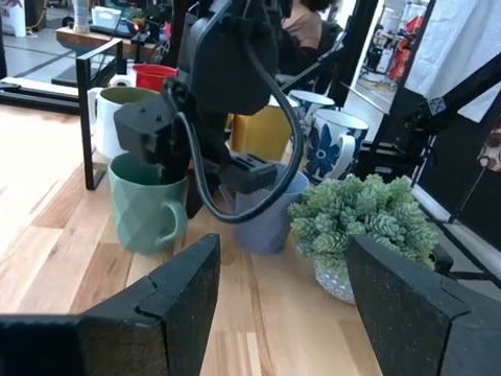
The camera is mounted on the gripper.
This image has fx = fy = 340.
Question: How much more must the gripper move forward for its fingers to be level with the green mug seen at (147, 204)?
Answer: Approx. 9.2 inches

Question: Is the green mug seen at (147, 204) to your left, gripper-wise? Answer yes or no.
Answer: Yes

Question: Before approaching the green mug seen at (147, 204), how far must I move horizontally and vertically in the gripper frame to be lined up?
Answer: Left: 5.0 inches, down: 3.1 inches

